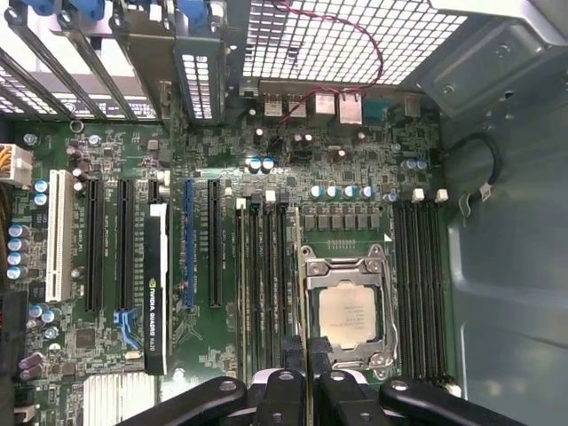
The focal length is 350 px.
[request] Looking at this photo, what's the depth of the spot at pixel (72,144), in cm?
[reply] 24.7 cm.
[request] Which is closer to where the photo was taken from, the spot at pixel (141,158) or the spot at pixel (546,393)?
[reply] The spot at pixel (546,393).
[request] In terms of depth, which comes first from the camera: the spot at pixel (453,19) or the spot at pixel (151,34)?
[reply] The spot at pixel (151,34).
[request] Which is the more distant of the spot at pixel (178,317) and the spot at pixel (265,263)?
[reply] The spot at pixel (265,263).
